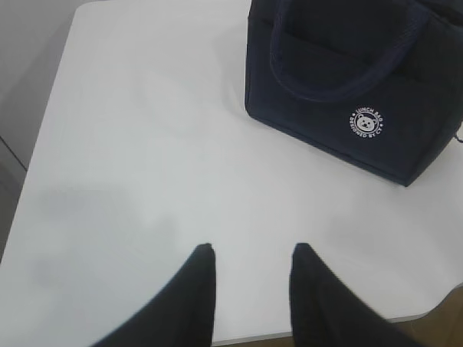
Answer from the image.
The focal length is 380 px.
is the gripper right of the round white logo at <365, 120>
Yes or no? No.
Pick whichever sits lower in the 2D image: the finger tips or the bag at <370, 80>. The finger tips.
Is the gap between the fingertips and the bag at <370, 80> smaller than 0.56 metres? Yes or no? Yes.
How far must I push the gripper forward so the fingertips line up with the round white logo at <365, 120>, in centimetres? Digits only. 29.1
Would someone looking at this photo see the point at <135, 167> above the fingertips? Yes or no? Yes.
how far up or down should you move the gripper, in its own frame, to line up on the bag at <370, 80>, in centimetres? up: 2.9
